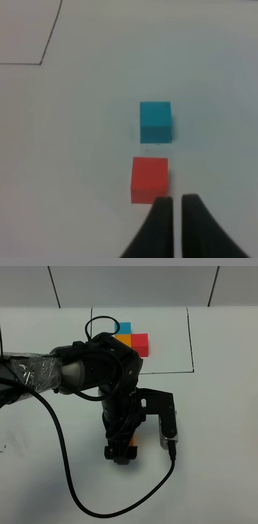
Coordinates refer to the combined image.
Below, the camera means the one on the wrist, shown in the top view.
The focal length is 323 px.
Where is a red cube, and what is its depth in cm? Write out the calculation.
Location: (149, 180)
Opposite edges: (148, 204), (150, 157)
Size in the image = sqrt((150 - 148)^2 + (204 - 157)^2) = 47 px
Physical size ≈ 5.5 cm
Depth = focal length * physical size / size in the image = 323 * 5.5 / 47 = 37.8 cm
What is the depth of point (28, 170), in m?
0.41
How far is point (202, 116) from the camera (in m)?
0.48
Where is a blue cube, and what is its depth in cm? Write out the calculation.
Location: (154, 122)
Opposite edges: (156, 101), (156, 143)
Size in the image = 143 - 101 = 42 px
Physical size ≈ 5.6 cm
Depth = focal length * physical size / size in the image = 323 * 5.6 / 42 = 43.1 cm
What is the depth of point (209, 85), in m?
0.52
